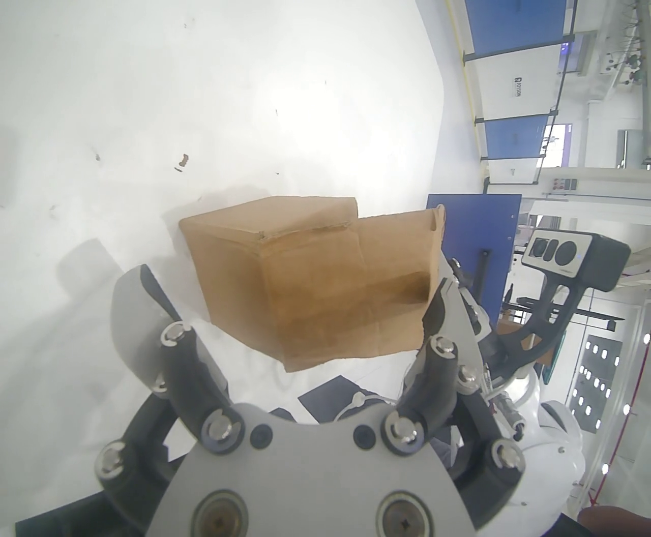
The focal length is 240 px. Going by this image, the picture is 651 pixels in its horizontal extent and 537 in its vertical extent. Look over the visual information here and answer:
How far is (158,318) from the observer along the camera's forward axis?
8.4cm

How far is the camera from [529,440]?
180 mm

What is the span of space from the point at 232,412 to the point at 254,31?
9.44 inches

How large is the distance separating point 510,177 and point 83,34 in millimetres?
6248

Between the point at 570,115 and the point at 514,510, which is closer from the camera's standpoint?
the point at 514,510

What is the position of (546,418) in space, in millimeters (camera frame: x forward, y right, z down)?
(194, 201, 131)

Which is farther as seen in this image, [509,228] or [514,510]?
[509,228]

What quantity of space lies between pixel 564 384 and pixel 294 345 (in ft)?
21.362

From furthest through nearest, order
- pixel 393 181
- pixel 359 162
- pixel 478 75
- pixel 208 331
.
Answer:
1. pixel 478 75
2. pixel 393 181
3. pixel 359 162
4. pixel 208 331

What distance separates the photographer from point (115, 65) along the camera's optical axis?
11.4 cm

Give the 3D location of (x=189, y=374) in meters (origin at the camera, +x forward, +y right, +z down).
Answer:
(0.070, -0.037, 0.031)

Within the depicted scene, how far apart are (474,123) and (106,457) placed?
16.807 feet

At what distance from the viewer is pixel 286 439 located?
0.057m

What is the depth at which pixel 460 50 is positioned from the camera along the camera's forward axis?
2.719 metres

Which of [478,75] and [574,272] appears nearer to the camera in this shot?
[574,272]

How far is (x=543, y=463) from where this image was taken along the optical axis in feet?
0.578

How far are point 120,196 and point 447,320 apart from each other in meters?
0.171

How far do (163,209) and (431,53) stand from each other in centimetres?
55.0

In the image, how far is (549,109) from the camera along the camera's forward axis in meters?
3.079

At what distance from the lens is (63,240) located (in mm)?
109

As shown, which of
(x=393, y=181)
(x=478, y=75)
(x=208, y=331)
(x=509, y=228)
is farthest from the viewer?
(x=478, y=75)

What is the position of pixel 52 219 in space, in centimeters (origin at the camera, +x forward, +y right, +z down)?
(10.5, -12.3, -2.3)

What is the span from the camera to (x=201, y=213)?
16.2cm
